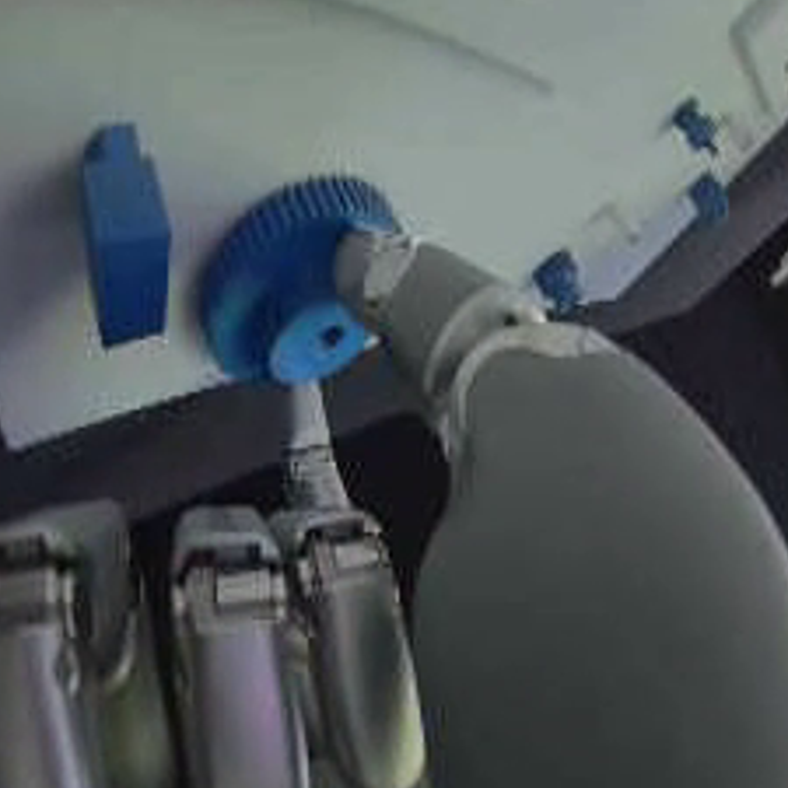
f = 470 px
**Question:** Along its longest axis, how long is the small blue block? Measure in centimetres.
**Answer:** Roughly 3.1 cm.

